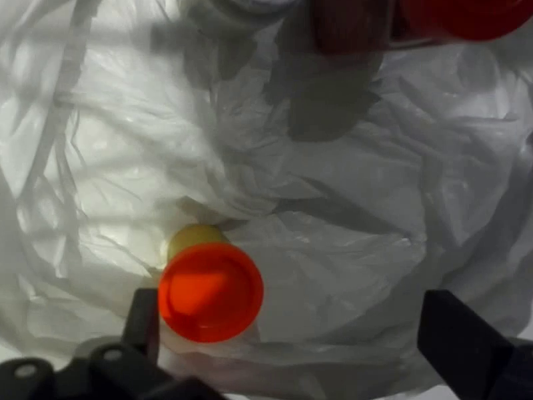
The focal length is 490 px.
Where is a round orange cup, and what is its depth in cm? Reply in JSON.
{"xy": [210, 285], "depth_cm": 22.8}
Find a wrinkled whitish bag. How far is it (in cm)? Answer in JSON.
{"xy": [402, 173], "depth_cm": 25.9}
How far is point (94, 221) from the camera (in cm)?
26.2
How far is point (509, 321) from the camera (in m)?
0.224
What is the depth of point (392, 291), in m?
0.295
